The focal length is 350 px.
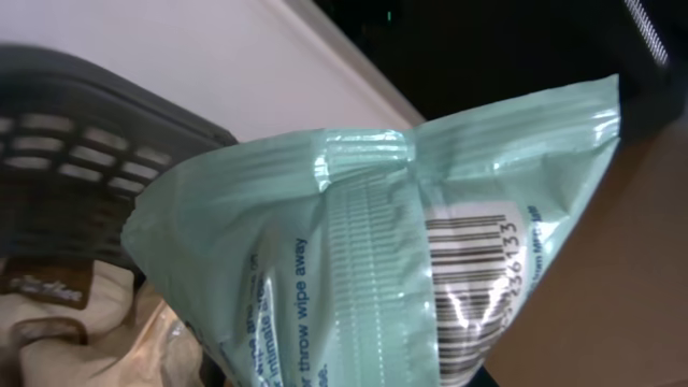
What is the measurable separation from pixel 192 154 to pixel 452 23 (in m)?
0.379

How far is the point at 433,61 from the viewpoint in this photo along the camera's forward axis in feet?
1.676

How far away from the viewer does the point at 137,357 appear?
31.6 centimetres

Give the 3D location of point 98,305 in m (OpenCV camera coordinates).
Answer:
(-0.244, 0.110, 0.340)

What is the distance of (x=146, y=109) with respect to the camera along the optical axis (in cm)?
25.8

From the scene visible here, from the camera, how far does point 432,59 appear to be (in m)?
0.509

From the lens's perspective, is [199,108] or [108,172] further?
[199,108]

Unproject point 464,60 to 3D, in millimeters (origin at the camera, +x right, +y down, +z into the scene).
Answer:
(177, -199, 519)

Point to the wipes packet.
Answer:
[376,247]

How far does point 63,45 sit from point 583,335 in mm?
887

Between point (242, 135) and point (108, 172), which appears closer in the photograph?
point (108, 172)

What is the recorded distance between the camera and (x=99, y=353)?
1.001ft

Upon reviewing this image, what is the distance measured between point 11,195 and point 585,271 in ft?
2.754

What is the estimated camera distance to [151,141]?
27.5 cm

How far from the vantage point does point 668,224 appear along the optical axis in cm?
60.3

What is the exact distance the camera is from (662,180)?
619 mm

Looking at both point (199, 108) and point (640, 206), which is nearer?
point (199, 108)

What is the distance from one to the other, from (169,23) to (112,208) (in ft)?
0.595
